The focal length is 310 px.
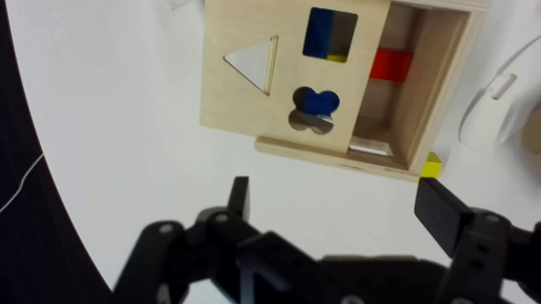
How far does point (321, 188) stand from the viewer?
0.431 meters

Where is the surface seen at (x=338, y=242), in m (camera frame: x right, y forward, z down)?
(0.100, 0.467, 0.134)

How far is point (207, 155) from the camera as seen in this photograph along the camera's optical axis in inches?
17.31

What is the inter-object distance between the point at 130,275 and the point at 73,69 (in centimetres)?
41.9

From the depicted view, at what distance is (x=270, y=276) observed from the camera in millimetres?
84

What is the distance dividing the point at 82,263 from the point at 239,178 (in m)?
1.945

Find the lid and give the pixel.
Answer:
(289, 69)

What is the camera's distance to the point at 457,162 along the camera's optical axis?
0.383 meters

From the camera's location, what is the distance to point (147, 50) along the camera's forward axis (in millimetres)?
386

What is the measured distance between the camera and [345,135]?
10.29 inches

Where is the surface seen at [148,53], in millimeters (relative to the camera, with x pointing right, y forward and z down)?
(-155, 388, -125)

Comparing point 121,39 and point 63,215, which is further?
point 63,215

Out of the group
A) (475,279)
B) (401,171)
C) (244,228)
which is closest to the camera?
(475,279)

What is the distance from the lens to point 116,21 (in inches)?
14.80

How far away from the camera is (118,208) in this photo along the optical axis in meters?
0.507

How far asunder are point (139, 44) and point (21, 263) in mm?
2056

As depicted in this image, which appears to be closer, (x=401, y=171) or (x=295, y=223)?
(x=401, y=171)

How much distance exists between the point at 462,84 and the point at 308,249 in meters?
0.308
